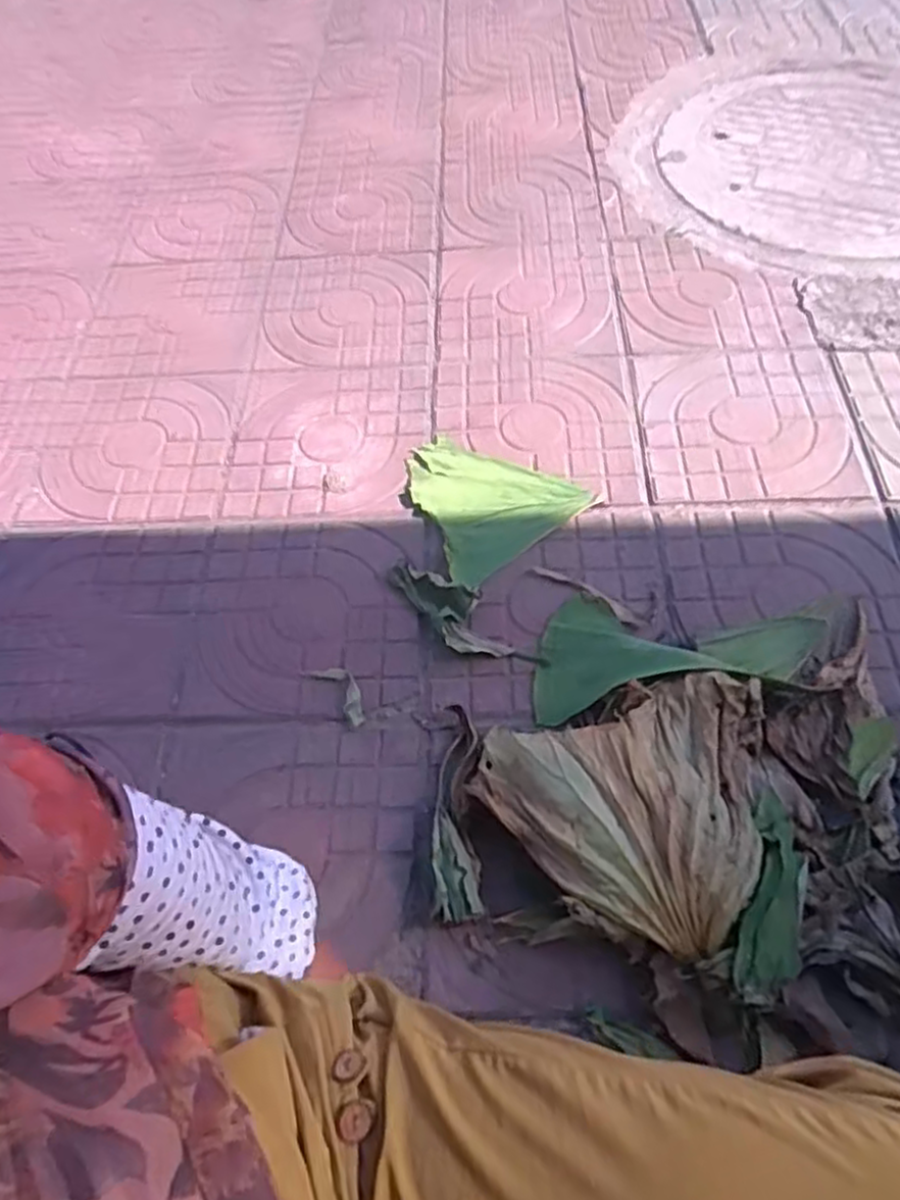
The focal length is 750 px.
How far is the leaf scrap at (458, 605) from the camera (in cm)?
96.0
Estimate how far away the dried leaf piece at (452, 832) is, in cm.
81.1
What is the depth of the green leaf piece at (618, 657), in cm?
88.5
